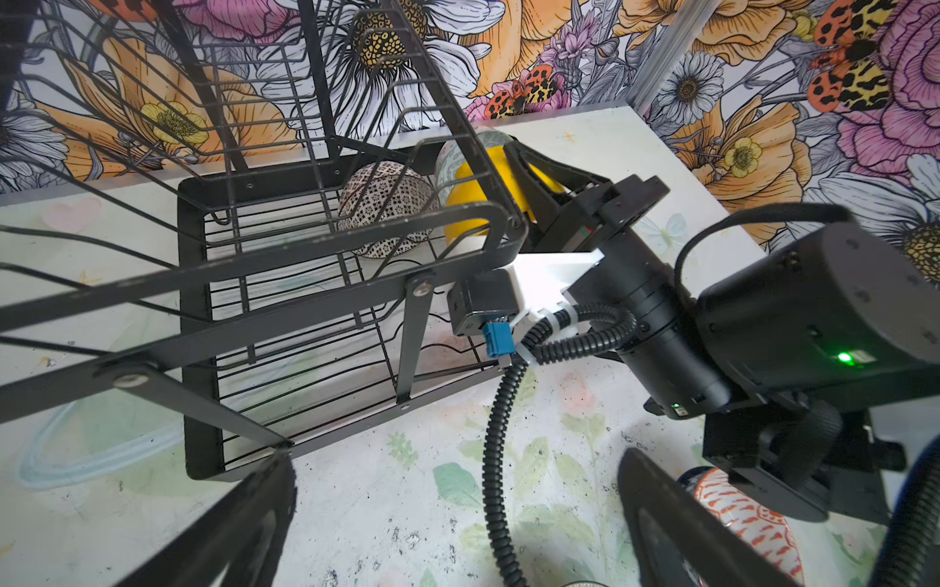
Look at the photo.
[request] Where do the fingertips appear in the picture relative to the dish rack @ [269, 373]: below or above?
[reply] below
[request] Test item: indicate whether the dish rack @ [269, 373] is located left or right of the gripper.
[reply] left
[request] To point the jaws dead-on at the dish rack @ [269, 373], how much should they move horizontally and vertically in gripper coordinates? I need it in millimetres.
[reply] left by 185 mm, down by 136 mm
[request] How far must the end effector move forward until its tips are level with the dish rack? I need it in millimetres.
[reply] 197 mm
